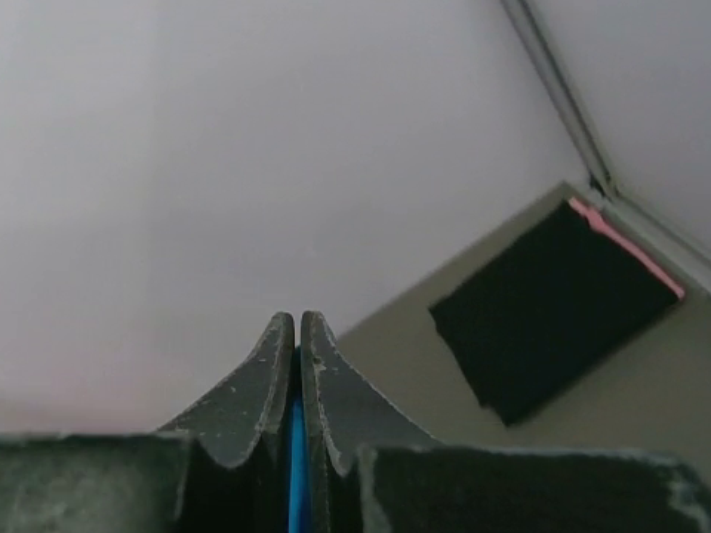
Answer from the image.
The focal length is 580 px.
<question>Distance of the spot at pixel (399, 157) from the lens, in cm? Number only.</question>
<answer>84.0</answer>
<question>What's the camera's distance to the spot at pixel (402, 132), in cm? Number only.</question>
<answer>81.8</answer>
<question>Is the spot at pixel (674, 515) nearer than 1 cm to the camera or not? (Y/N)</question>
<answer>N</answer>
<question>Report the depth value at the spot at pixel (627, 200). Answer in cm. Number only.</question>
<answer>87.8</answer>
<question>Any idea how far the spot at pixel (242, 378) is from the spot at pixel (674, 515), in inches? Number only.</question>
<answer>2.9</answer>
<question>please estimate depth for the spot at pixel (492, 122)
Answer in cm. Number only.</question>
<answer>84.3</answer>
